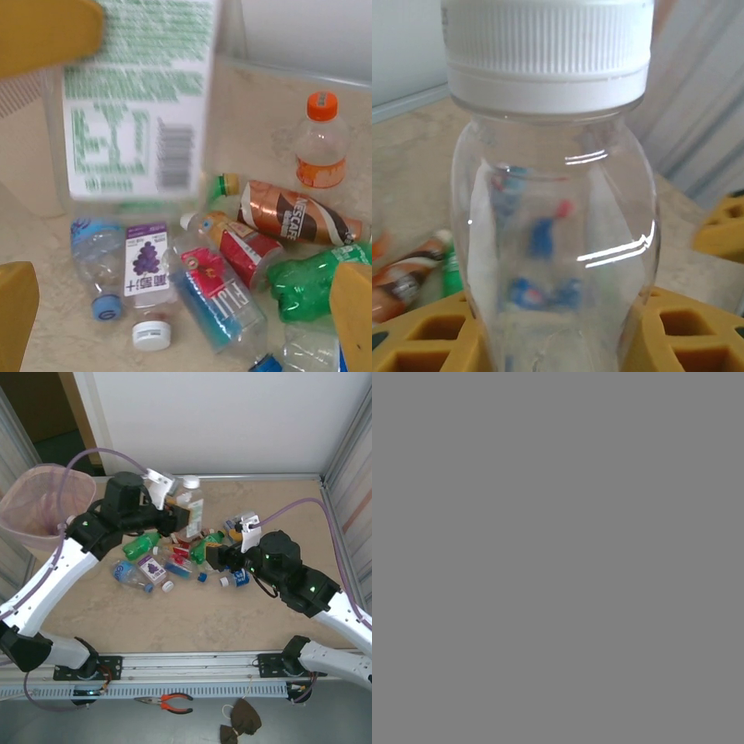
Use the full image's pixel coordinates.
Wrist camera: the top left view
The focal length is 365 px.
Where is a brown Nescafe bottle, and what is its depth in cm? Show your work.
Position in the image: (298, 212)
Edges: (306, 242), (319, 202)
Size in the image = √((319 − 306)² + (242 − 202)²) = 42 px
Actual size ≈ 4.7 cm
Depth = focal length × actual size / size in the image = 365 × 4.7 / 42 = 40.8 cm
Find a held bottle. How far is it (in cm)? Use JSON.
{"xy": [139, 68], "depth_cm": 13.0}
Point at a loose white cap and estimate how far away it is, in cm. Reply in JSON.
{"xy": [152, 333], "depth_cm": 36.8}
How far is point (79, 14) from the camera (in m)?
0.11
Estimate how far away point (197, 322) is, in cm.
36.7
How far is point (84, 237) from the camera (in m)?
0.47
